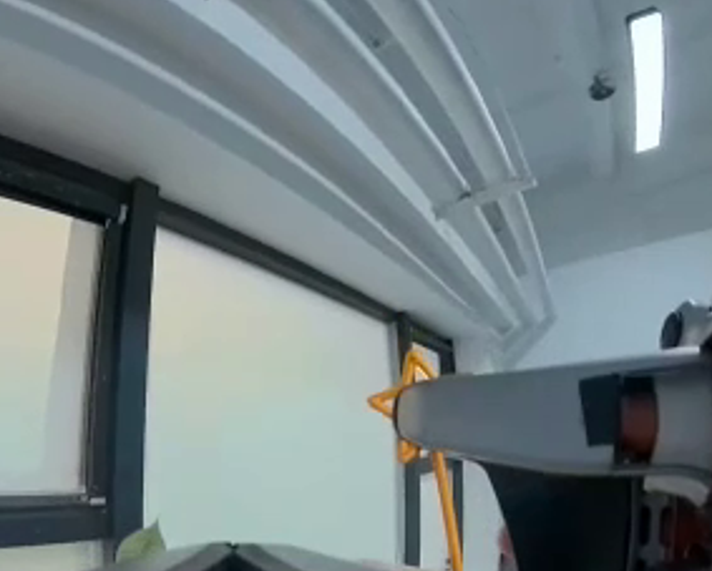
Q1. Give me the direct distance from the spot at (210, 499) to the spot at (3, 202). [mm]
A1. roughly 943 millimeters

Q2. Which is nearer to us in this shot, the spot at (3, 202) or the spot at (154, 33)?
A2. the spot at (3, 202)

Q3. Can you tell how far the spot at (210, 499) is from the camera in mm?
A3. roughly 883 millimeters

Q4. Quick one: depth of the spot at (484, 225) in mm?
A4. roughly 1809 millimeters

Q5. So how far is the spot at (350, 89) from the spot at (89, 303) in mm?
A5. roughly 870 millimeters

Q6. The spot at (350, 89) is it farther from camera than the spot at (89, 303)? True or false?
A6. true

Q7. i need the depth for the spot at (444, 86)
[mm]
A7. roughly 1050 millimeters

